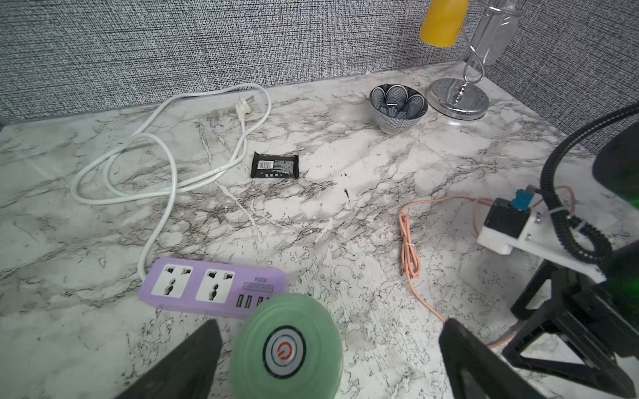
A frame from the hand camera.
the depth at the purple power strip located at (207, 286)? No need to be exact. -> ~0.24 m
Distance of the mint-green cordless meat grinder located at (286, 348) from the lens? No need to be exact. -> ~0.15 m
What is the depth value of pixel (155, 338)? No need to be exact. -> ~0.24 m
Quick one: depth of pixel (181, 23)? No need to be exact. -> ~0.44 m
So how far away from us is pixel (122, 222) in this picture? No need to be exact. -> ~0.32 m
I wonder if pixel (237, 109) is further away from the camera than pixel (338, 59). -> no
Please tell me the depth of pixel (73, 17) as seen from the camera. No need to be exact. -> ~0.38 m
Work out how far the purple power strip located at (207, 286) is from the mint-green cordless meat grinder located at (286, 348). No need to be exact. -> ~0.14 m
